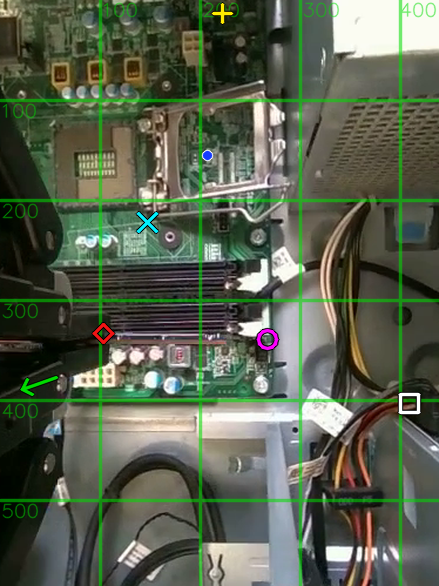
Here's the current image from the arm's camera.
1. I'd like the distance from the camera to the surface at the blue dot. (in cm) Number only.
22.9
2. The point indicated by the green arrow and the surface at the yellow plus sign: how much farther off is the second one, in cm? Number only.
13.5
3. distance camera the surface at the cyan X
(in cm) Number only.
23.2
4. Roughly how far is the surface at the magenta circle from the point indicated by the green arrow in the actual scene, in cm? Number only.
14.7
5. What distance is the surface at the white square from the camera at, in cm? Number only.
17.8
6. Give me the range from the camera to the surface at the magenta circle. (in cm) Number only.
22.6
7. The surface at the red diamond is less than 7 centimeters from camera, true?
No.
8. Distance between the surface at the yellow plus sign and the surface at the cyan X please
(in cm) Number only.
10.8
